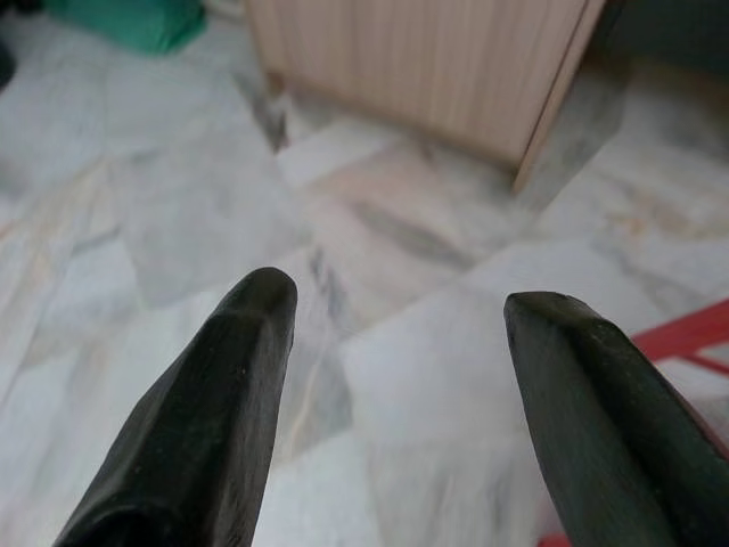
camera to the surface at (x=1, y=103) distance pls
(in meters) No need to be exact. Roughly 1.01 m.
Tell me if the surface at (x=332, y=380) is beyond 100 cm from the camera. nope
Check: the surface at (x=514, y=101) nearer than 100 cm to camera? yep
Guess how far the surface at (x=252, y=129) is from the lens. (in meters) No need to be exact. Around 0.96 m.
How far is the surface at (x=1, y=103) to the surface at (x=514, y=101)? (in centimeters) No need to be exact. Looks like 108 cm.
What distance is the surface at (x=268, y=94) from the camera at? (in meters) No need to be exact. Approximately 1.01 m.
